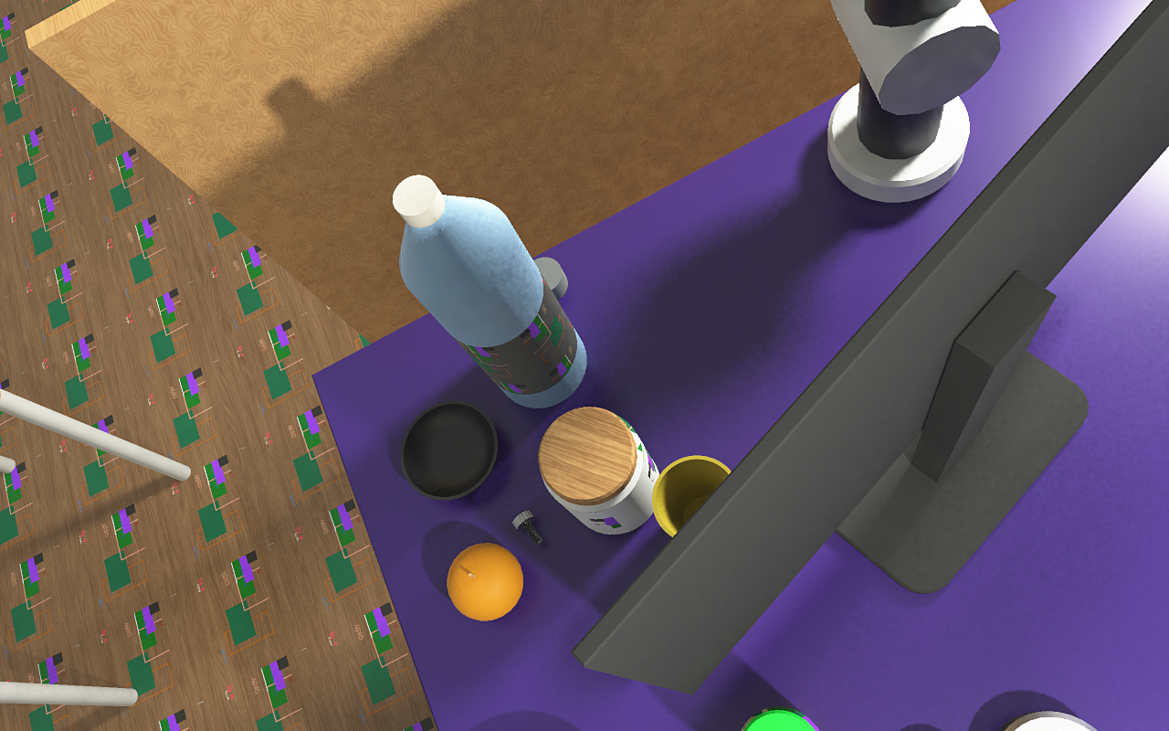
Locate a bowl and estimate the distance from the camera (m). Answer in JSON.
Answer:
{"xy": [448, 450], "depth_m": 0.876}

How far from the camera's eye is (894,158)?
843 millimetres

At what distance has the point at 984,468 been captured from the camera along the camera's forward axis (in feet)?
2.490

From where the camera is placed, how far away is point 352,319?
3.997 feet

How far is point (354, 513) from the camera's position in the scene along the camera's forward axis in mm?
1585

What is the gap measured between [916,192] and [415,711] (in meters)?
1.069

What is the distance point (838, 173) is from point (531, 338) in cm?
34.5

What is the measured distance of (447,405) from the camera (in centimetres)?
87.1

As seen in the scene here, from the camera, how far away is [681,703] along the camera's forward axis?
75.7cm

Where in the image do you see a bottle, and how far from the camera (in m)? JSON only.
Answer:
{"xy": [488, 293], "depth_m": 0.661}

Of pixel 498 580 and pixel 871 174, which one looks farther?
pixel 871 174

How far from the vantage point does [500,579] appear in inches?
30.38

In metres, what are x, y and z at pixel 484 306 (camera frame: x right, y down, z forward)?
(-0.071, -0.042, 0.672)

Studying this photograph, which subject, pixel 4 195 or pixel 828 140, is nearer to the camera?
pixel 828 140

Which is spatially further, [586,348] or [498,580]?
[586,348]

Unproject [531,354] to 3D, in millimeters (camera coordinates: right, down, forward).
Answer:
(-43, -9, 768)

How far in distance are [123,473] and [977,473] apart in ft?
4.936

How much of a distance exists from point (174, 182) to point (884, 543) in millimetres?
1683

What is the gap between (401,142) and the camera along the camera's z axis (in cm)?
98.4
